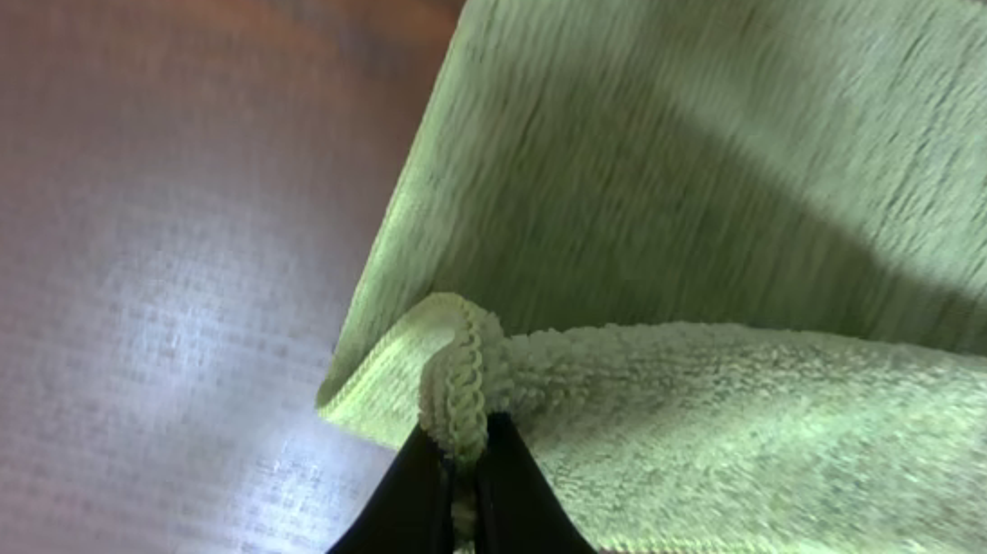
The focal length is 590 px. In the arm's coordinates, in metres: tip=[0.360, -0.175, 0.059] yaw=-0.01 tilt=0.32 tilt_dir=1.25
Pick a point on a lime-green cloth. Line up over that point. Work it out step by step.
Lime-green cloth: at (720, 148)
Spot straight below the gripper: (429, 314)
Offset right in the image ≈ 0.066 m
Offset up in the image ≈ 0.048 m
Image right, in the arm's axes = (cos(yaw), sin(yaw)) = (cos(-0.01), sin(-0.01)) = (1.000, -0.010)
Image up, in the arm's axes = (-sin(yaw), cos(yaw)) = (0.010, 1.000)
Move = offset right · image right + offset up · image up = 0.066 · (1.000, -0.010) + 0.048 · (0.010, 1.000) = (0.066, 0.047) m
Goal = tip + move = (0.360, -0.175) + (0.066, 0.047) = (0.426, -0.128) m
Distance to move = √(0.066² + 0.047²) = 0.081 m
Lined up before moving (within 0.02 m)? 0.081 ≥ 0.02, so no
